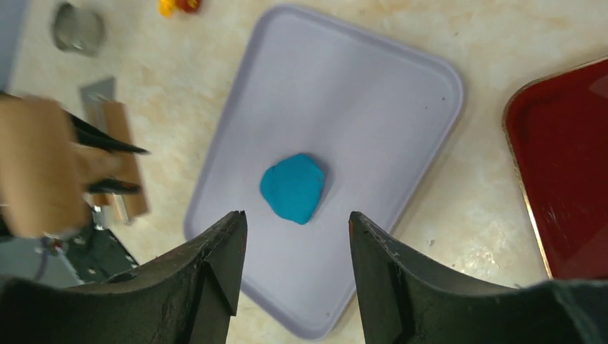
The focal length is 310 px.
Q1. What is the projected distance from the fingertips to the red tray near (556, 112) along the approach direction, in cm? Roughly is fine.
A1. 10

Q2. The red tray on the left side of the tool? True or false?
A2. false

